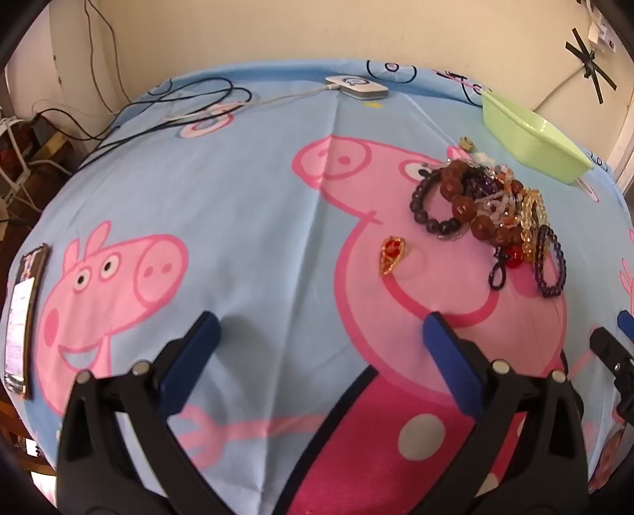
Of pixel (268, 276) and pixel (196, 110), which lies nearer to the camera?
Pixel (268, 276)
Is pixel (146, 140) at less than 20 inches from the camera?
Yes
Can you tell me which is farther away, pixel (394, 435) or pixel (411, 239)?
Pixel (411, 239)
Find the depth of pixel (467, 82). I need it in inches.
Approx. 11 inches
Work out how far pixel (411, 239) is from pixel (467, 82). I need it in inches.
Approx. 14 inches
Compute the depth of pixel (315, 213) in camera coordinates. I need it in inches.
Approx. 6 inches
